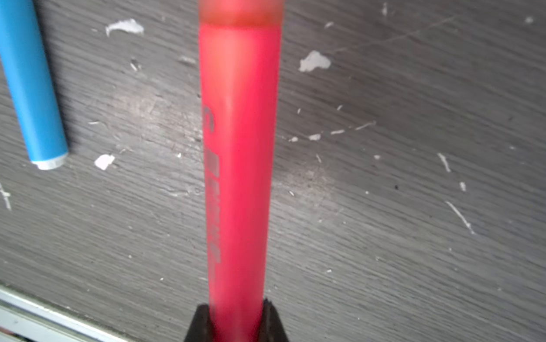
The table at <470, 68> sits 111 mm from the camera.
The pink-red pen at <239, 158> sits 56 mm from the camera.
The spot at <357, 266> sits 154 mm from the camera.
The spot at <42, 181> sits 141 mm from the camera.
